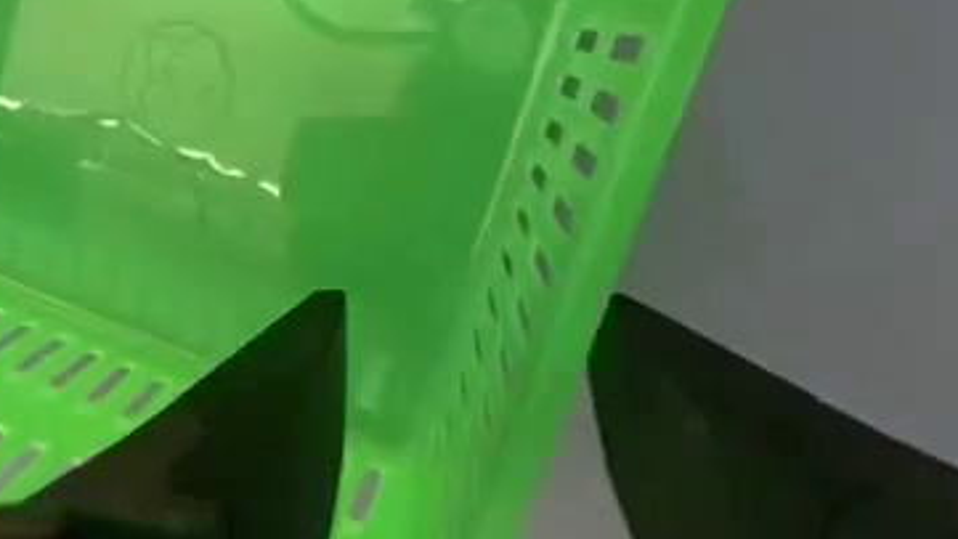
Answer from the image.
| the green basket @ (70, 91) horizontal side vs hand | Left |
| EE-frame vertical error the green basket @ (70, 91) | Up 11 millimeters |
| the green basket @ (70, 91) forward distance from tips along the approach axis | 77 millimeters |
